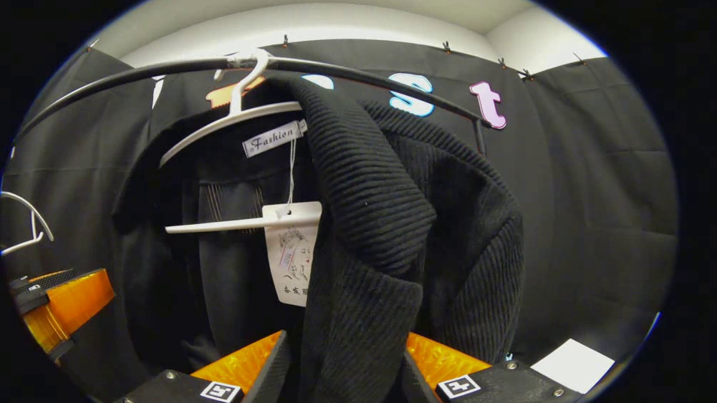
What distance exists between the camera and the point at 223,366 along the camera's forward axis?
0.215ft

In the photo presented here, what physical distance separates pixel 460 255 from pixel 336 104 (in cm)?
12.4

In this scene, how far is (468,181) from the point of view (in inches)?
5.13

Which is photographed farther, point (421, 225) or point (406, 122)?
point (406, 122)

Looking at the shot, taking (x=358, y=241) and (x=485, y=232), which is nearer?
(x=358, y=241)

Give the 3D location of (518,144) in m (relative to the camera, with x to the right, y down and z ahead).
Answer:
(0.764, -0.325, 0.853)

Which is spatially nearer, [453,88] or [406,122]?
[406,122]

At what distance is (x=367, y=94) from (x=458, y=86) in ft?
1.420

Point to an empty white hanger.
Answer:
[39,221]

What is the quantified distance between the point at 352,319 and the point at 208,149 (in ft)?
0.629

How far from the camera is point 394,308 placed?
90 mm

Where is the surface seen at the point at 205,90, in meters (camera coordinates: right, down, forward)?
(-0.663, -0.607, 0.745)

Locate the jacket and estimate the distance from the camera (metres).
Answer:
(374,233), 0.095 metres

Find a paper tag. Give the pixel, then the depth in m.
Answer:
[292,256], 0.160 m

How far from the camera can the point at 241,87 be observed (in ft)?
0.536

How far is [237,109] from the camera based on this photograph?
16.3 cm

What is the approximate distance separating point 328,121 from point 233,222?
0.115 meters

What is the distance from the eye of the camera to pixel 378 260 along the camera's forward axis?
0.094m

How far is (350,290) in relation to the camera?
9.7 cm

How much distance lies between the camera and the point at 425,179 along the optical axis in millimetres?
131
